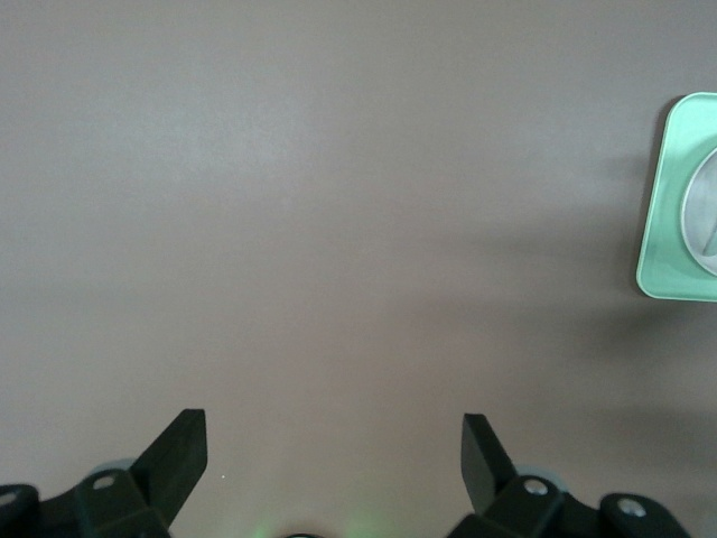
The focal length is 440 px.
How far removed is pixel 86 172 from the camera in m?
0.57

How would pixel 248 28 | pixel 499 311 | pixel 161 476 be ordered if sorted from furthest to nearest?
pixel 499 311 → pixel 248 28 → pixel 161 476

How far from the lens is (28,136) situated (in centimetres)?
56.6

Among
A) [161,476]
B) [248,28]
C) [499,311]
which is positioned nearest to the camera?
[161,476]

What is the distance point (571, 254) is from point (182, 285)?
1.769 feet

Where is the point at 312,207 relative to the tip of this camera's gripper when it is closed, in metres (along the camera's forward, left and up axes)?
(0.416, 0.056, 0.150)

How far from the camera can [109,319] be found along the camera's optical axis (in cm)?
61.5

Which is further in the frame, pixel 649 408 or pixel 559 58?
pixel 649 408

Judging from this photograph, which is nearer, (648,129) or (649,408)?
(648,129)

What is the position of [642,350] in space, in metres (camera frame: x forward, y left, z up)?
(0.615, -0.401, -0.109)

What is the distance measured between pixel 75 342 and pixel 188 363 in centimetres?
16.6

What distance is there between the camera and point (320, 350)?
62.0 cm

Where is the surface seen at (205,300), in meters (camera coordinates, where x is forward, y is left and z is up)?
(0.608, 0.219, -0.038)

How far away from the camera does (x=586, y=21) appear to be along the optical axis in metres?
0.53

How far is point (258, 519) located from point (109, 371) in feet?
1.06

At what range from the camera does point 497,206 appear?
57.8cm

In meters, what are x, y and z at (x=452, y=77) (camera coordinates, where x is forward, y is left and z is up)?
(0.546, -0.114, 0.248)

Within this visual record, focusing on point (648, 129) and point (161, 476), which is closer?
point (161, 476)

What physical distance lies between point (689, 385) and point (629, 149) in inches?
13.91

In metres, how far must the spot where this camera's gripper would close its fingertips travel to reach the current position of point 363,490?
0.57

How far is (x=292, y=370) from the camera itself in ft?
2.06

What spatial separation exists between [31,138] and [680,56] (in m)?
0.84

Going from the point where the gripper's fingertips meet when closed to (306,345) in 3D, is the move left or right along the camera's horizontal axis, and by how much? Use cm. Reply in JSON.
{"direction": "left", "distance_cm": 6.9}

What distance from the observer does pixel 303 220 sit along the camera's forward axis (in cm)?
58.4

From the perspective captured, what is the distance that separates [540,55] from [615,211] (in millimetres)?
226

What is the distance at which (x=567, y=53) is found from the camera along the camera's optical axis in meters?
0.54

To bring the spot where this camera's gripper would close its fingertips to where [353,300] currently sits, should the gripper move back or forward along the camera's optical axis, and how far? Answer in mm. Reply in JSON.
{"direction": "forward", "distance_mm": 441}
